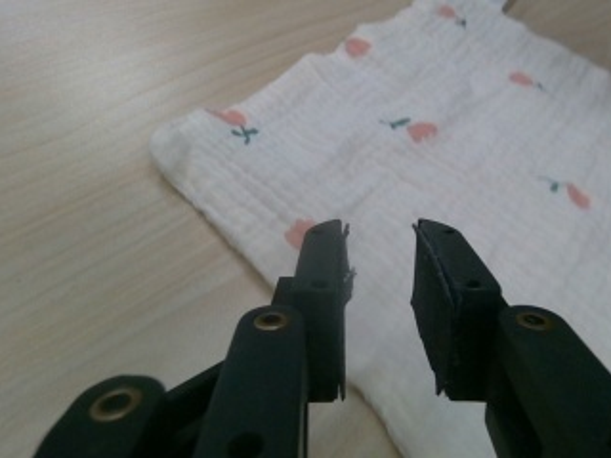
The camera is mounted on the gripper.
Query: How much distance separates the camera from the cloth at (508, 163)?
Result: Its depth is about 0.205 metres.
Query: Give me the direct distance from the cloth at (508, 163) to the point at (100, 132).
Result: Roughly 0.195 metres.
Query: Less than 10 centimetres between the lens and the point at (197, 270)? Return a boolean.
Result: False
